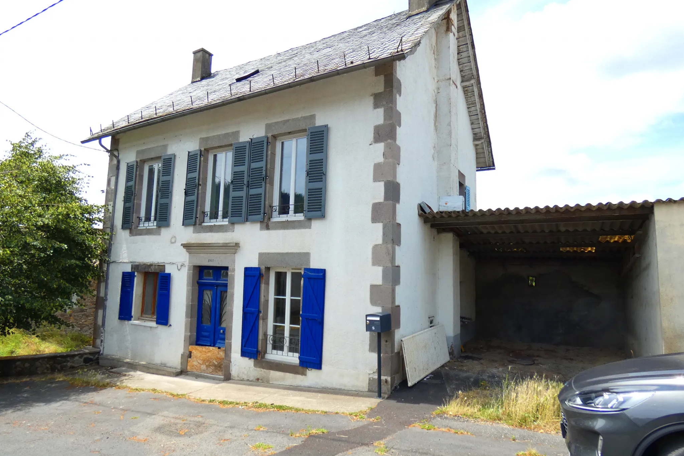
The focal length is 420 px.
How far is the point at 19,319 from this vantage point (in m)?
8.57

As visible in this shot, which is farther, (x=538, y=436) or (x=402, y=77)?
(x=402, y=77)

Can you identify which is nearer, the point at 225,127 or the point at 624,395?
the point at 624,395

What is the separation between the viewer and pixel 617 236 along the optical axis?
28.2ft

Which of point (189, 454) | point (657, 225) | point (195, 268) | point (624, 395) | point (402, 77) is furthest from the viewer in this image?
point (195, 268)

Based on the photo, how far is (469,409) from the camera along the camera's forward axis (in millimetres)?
5496

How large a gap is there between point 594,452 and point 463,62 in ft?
32.4

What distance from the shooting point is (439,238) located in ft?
29.4

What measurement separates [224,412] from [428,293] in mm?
4309

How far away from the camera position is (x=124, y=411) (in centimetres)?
626

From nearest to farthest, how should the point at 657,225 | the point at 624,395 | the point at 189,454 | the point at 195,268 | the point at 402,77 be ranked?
the point at 624,395, the point at 189,454, the point at 657,225, the point at 402,77, the point at 195,268

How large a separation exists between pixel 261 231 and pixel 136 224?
4.02 metres

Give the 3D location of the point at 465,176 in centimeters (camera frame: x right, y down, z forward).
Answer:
(342, -143, 1159)

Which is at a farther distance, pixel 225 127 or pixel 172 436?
pixel 225 127

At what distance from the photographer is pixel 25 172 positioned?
876cm

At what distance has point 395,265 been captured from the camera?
6.78m

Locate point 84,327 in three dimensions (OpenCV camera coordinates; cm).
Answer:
(-801, 309, 1306)

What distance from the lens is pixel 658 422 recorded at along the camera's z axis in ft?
8.83

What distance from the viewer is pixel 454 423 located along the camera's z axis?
16.8ft

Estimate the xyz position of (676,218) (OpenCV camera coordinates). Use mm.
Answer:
(4418, -127, 5523)

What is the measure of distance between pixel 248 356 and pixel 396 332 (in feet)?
9.44

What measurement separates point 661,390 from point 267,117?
285 inches

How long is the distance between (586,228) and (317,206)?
4937mm
